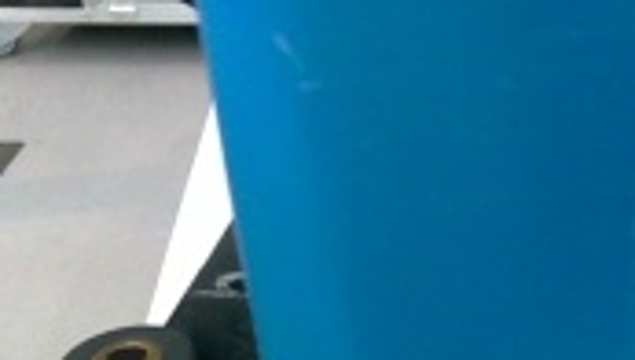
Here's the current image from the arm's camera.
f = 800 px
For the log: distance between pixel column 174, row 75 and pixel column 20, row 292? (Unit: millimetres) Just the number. 717
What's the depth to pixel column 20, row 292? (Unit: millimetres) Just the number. 1274
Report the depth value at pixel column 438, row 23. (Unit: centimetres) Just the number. 4.3
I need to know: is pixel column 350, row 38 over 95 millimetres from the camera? No.
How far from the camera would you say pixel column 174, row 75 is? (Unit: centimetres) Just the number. 185.5
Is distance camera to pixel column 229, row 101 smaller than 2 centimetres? No.
